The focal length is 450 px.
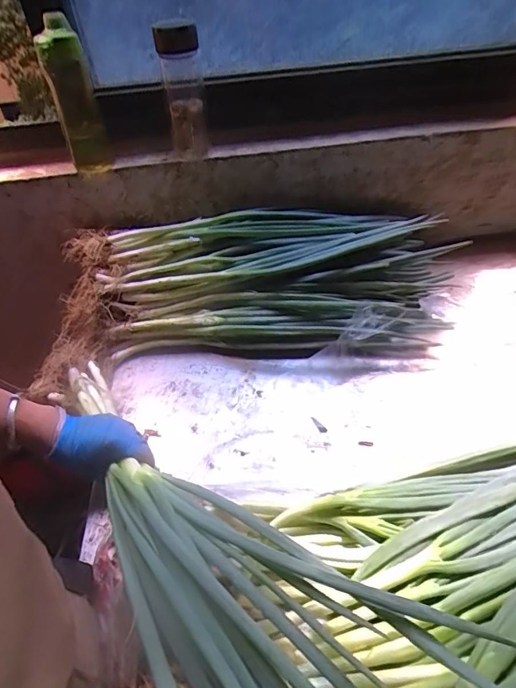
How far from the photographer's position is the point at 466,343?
682 millimetres

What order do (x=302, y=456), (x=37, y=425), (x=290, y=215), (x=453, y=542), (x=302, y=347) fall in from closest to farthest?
1. (x=453, y=542)
2. (x=37, y=425)
3. (x=302, y=456)
4. (x=302, y=347)
5. (x=290, y=215)

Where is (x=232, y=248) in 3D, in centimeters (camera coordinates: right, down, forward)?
(-4.1, -15.6, 73.4)

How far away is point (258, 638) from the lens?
347mm

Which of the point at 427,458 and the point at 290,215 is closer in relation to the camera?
the point at 427,458

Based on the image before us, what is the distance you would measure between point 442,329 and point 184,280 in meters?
0.407

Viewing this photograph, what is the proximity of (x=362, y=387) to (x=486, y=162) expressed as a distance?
49.1cm

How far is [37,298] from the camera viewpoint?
90.4 centimetres

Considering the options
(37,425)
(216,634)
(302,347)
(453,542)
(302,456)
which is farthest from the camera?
(302,347)

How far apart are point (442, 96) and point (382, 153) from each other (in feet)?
0.713

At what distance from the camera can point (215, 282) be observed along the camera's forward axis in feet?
2.352

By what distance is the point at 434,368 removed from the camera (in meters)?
0.670

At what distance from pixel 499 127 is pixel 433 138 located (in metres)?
0.133

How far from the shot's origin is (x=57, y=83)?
0.678m

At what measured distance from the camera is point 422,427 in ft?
1.945

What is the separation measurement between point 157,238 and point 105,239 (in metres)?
0.090

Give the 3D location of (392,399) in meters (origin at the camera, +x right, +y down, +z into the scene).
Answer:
(0.190, 0.078, 0.635)

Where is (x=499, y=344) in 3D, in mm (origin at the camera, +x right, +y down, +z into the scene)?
(372, 1, 694)

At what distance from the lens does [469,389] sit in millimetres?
629

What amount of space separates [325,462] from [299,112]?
59.6 cm

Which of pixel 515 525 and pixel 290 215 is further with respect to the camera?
pixel 290 215

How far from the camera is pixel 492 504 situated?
46.9 centimetres
